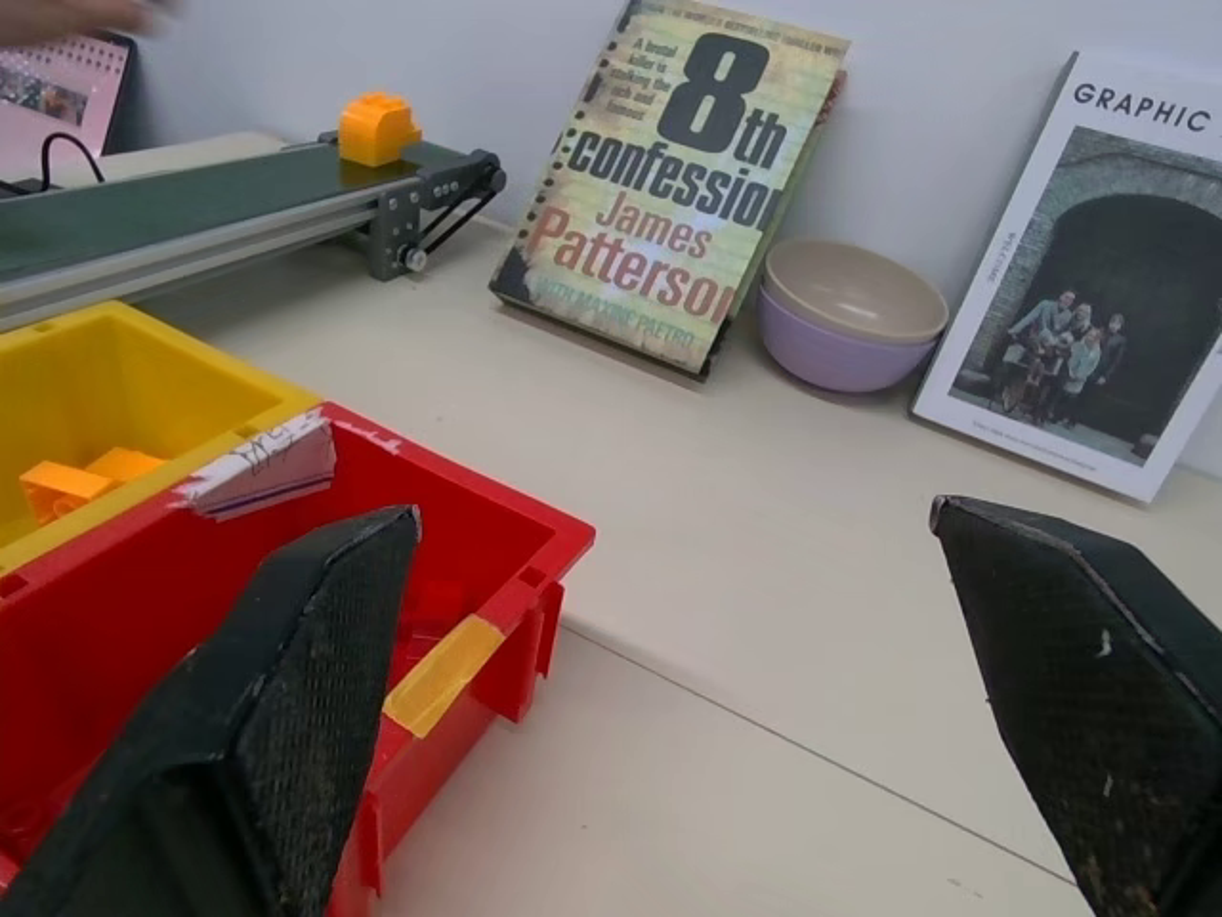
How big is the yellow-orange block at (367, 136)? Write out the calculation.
Actual span ≈ 6.4 cm
Edge pixels: (341, 158), (406, 104)
Apparent span = sqrt((406 - 341)^2 + (158 - 104)^2) = 85 px
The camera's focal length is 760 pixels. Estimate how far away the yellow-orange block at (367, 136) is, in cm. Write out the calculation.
Depth = focal length * actual span / apparent span = 760 * 6.4 / 85 = 57.2 cm
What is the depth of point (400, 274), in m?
0.579
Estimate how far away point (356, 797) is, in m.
0.079
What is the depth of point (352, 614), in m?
0.079
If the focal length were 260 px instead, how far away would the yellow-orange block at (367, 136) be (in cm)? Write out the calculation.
Depth = focal length * actual span / apparent span = 260 * 6.4 / 85 = 19.6 cm
